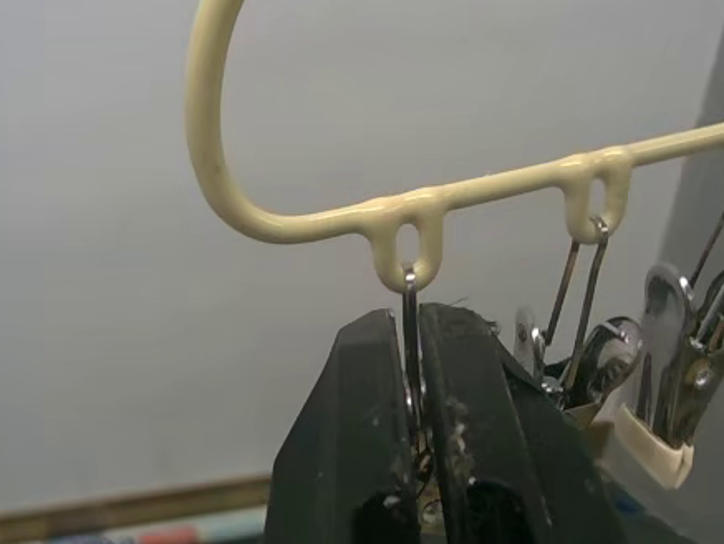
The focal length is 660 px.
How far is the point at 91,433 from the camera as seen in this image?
2.372 ft

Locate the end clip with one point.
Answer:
(411, 355)

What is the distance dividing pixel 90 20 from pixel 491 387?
22.81 inches

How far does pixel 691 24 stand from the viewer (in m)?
0.67

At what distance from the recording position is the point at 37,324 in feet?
2.13

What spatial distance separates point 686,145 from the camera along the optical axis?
15.5 centimetres

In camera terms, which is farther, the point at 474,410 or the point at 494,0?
the point at 494,0

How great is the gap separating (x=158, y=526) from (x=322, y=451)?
2.487 ft

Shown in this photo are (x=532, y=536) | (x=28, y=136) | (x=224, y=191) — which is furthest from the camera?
(x=28, y=136)

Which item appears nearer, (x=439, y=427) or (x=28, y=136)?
(x=439, y=427)

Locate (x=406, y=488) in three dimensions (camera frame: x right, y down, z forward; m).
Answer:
(0.005, 0.022, 0.065)

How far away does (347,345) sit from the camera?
8.8cm

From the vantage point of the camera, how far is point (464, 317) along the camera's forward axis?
93 millimetres

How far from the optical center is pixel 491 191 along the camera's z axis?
4.97 inches

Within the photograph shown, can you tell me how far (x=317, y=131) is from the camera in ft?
2.08

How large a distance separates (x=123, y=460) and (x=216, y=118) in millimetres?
737

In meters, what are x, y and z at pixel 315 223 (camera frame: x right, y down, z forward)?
(-0.008, -0.008, 0.113)

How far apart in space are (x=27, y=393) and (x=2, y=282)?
13.1 centimetres
